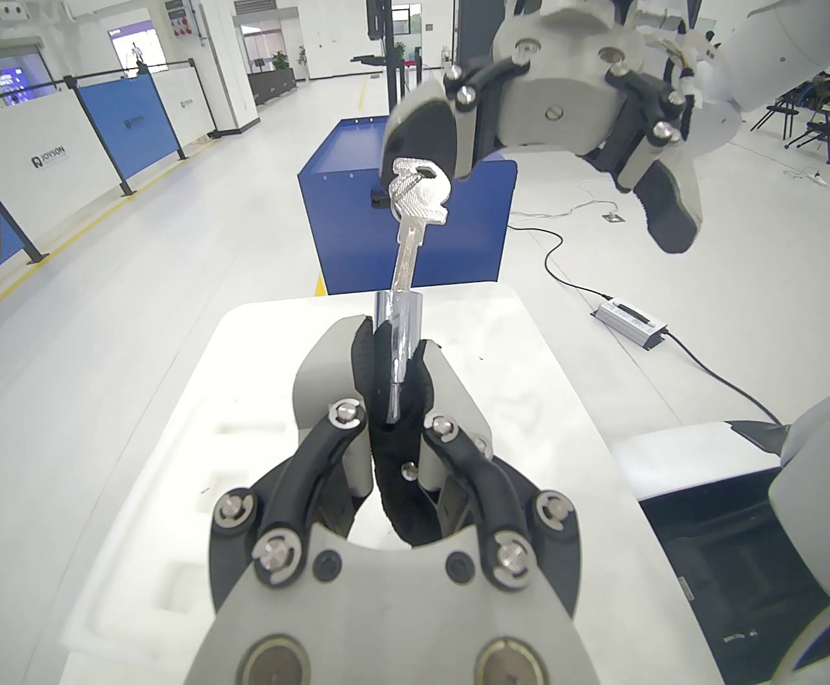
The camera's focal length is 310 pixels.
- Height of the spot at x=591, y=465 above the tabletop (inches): 0.0
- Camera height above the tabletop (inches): 14.4
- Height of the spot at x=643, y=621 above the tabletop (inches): 0.0
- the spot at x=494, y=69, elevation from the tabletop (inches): 14.3
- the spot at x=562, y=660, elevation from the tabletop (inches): 11.5
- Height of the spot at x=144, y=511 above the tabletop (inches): 1.0
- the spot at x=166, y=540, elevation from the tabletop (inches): 1.0
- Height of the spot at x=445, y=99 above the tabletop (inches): 13.8
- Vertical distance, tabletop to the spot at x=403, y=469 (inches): 10.3
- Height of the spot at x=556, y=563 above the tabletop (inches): 11.4
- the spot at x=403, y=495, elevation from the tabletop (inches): 9.9
